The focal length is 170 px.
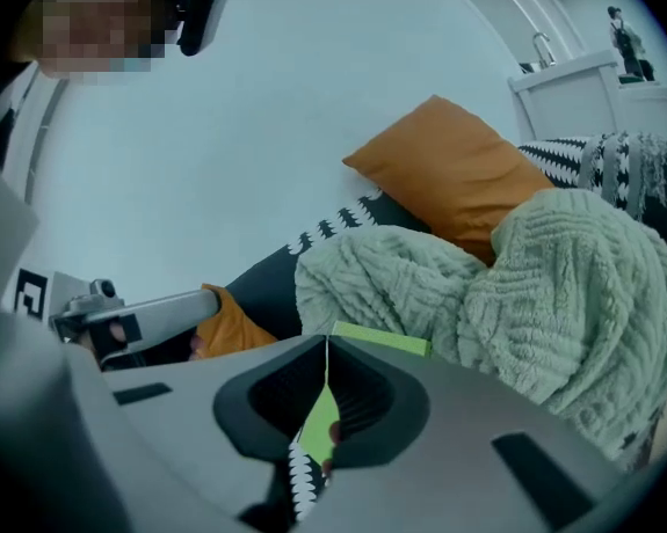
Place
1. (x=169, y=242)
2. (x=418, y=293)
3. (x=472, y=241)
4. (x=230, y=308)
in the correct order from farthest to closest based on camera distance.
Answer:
(x=169, y=242)
(x=230, y=308)
(x=472, y=241)
(x=418, y=293)

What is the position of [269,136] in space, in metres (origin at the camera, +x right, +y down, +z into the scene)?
(-0.182, -0.369, 0.398)

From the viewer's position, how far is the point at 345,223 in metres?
0.436

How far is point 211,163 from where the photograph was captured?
411 millimetres

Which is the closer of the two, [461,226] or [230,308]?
[461,226]

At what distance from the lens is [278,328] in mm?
459

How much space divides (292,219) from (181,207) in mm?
399

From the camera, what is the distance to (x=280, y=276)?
0.462 m

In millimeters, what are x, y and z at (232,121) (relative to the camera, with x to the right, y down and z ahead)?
(-303, -430, 370)

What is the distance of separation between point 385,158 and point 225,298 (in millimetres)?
463

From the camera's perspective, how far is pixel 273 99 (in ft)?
1.169

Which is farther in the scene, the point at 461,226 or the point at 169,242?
the point at 169,242

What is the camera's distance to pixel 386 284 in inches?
9.15

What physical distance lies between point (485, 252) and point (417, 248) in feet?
0.602

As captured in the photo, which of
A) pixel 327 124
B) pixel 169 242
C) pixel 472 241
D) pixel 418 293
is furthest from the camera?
pixel 169 242

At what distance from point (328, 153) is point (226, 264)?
0.472m

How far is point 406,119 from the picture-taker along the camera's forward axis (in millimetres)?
338

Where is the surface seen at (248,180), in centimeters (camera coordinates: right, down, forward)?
(-24.8, -24.9, 43.8)

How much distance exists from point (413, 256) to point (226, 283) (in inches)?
22.62

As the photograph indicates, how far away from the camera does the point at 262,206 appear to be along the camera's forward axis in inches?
18.37

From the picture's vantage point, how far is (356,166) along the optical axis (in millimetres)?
376

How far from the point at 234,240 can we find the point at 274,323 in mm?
282

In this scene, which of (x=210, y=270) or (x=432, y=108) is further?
(x=210, y=270)
